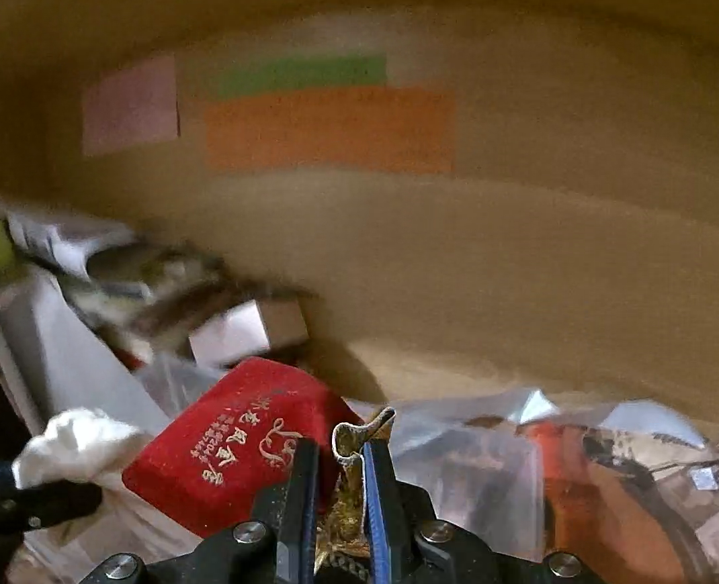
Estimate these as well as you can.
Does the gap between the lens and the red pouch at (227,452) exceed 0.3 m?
Nope
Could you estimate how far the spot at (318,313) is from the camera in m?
About 0.359 m
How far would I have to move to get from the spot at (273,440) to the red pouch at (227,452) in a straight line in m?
About 0.016 m
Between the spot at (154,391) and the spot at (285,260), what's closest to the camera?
The spot at (154,391)
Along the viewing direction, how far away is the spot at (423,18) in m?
About 0.243 m
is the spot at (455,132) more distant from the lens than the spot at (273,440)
Yep
